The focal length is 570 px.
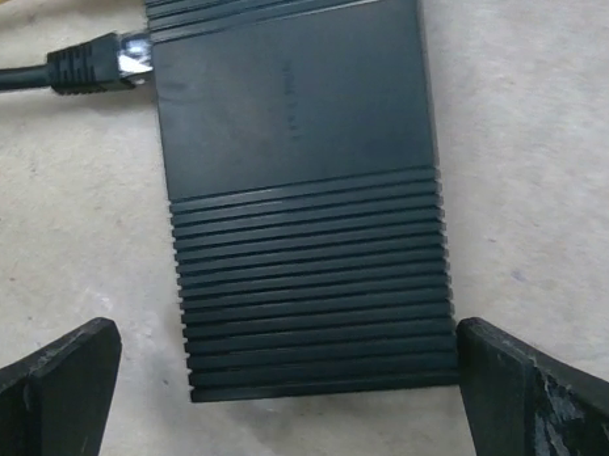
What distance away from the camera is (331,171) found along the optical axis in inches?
5.28

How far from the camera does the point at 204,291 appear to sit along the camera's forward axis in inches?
5.51

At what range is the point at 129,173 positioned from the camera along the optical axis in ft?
0.557

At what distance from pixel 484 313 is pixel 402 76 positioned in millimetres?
67

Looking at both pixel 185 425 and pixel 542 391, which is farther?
pixel 185 425

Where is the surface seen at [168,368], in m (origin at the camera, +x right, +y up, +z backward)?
(-0.041, -0.042, -0.167)

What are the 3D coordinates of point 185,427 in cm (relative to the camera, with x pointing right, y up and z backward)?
(-3.6, -6.0, -16.6)

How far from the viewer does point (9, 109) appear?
0.579 ft

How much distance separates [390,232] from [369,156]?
0.018m

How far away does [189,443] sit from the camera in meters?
0.166

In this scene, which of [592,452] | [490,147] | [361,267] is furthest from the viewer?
[490,147]

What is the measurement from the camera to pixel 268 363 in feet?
0.449

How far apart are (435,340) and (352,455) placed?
0.167 ft

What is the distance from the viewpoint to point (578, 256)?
0.490 ft

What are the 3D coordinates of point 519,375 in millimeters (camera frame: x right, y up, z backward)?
(41, -28, -108)

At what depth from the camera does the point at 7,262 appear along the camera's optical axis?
176mm

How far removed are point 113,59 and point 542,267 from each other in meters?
0.126

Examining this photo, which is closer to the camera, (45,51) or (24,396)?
(24,396)

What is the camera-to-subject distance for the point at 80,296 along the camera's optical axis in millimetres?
172

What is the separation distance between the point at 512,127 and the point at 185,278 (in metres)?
0.093

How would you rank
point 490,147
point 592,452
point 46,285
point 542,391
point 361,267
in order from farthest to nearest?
point 46,285, point 490,147, point 361,267, point 542,391, point 592,452

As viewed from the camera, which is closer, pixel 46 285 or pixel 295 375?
pixel 295 375

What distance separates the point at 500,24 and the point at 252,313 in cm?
9.9
